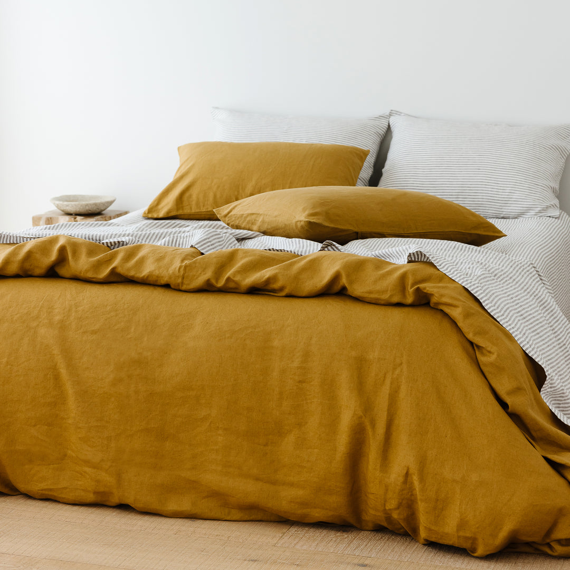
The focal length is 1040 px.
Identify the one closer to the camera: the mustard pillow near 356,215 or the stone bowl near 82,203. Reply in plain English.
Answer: Of the mustard pillow near 356,215 and the stone bowl near 82,203, the shallower in depth is the mustard pillow.
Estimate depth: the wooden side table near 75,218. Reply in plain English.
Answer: The wooden side table near 75,218 sits 3.76 m from the camera.
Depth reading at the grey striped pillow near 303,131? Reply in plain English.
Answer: The distance from the camera to the grey striped pillow near 303,131 is 3.61 m.
